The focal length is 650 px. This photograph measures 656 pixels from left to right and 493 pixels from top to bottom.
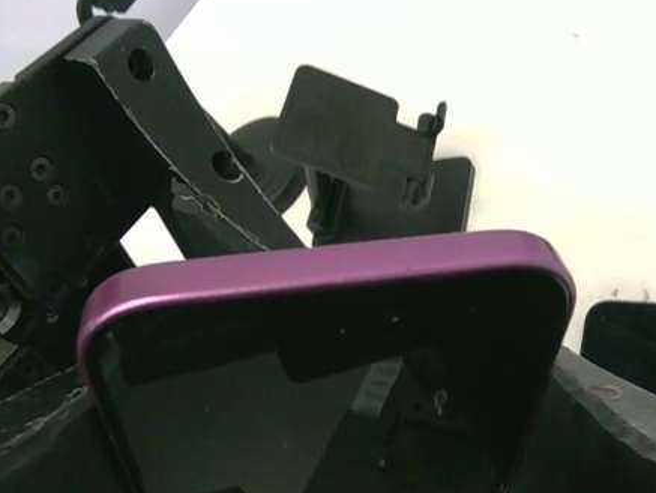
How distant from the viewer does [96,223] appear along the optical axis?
0.16 m

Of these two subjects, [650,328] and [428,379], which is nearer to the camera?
[428,379]

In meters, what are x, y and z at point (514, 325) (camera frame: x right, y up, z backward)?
(0.027, -0.011, -0.092)

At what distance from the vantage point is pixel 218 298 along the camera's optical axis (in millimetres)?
83

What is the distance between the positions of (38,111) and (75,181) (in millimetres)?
18

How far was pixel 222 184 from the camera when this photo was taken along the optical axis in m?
0.17

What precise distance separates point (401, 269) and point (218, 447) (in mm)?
36

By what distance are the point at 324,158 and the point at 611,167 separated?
17.5 cm

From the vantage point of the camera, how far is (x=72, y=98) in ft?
0.51

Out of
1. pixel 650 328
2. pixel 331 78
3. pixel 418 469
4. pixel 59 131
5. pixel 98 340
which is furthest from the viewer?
pixel 331 78

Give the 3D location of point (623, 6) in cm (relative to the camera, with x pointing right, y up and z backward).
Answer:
(20.9, 16.9, -44.9)

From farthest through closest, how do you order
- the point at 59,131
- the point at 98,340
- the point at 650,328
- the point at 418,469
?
the point at 650,328 > the point at 59,131 > the point at 418,469 > the point at 98,340

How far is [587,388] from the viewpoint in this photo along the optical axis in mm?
92

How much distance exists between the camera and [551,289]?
0.293ft

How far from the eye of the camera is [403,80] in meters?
0.53

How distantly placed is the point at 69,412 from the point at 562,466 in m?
0.06

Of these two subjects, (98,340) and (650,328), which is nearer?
(98,340)

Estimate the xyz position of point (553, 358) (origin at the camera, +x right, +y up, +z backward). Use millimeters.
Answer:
(34, -17, -96)

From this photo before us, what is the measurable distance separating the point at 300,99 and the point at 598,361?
222 millimetres

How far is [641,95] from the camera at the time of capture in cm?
40.5

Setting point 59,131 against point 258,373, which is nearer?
point 258,373

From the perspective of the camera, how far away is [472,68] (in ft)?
1.62
